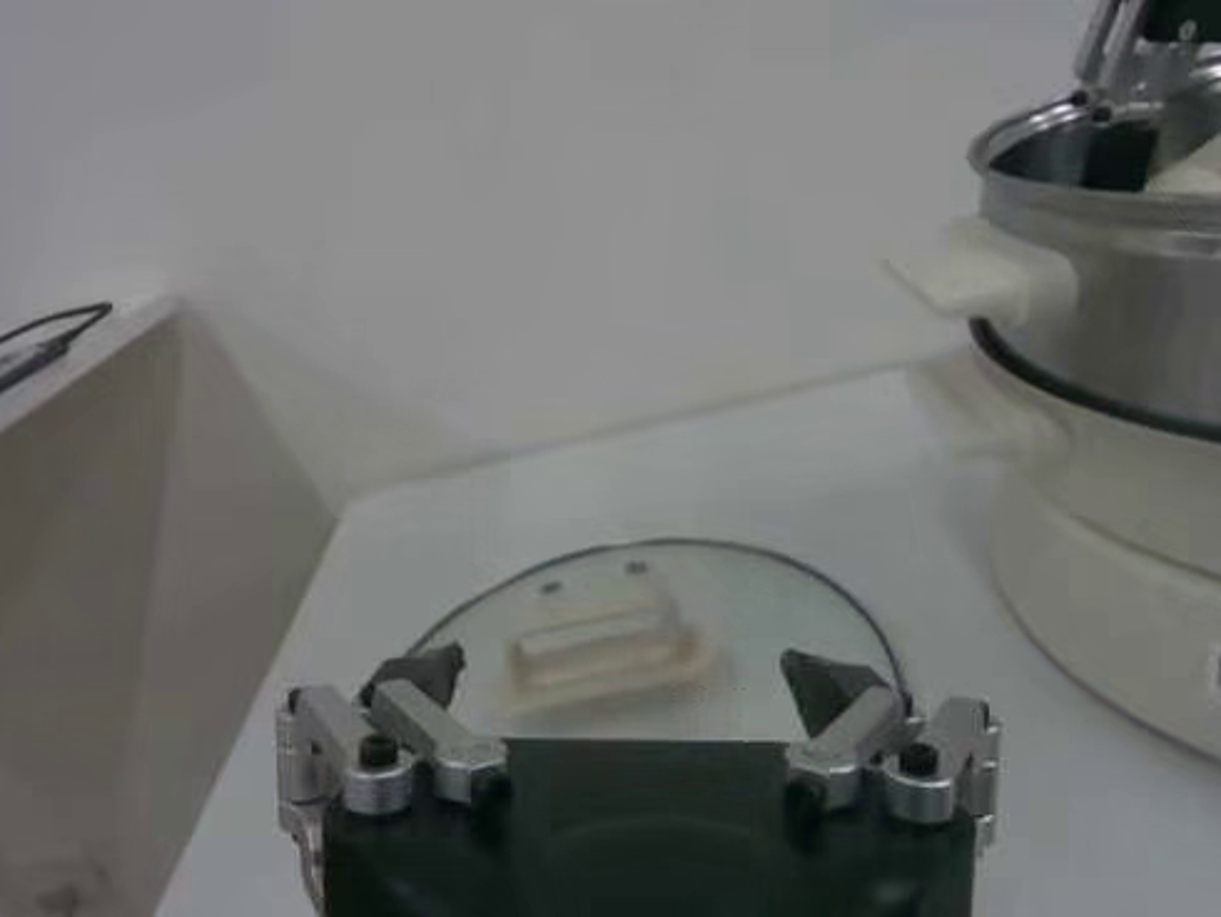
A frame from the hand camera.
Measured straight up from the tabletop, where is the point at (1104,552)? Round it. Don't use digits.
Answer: eight centimetres
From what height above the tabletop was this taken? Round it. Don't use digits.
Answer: thirty-one centimetres
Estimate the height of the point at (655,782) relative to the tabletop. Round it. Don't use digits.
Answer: twenty centimetres
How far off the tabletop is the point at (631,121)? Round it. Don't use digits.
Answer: twenty-three centimetres
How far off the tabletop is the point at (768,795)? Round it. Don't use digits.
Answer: twenty centimetres
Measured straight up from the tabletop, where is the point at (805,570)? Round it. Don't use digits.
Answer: zero centimetres
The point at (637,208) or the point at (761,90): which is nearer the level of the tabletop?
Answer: the point at (637,208)
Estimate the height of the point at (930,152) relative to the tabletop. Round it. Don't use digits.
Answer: sixteen centimetres
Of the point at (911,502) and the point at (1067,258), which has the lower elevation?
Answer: the point at (911,502)
